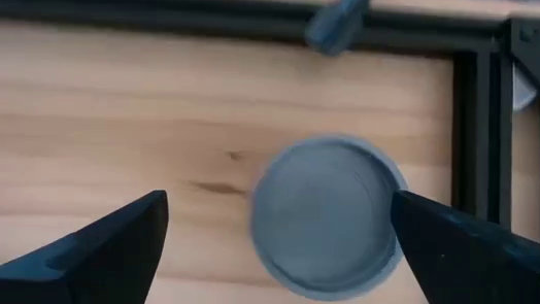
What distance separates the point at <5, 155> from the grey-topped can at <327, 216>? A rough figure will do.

About 7 inches apart.

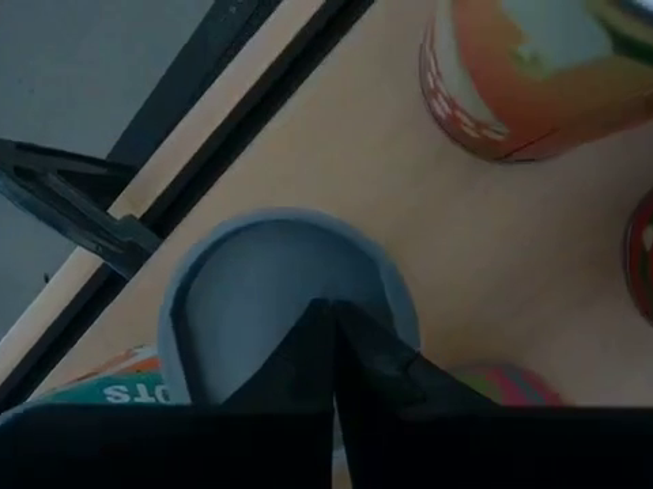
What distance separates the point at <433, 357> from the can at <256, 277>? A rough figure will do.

About 3 inches apart.

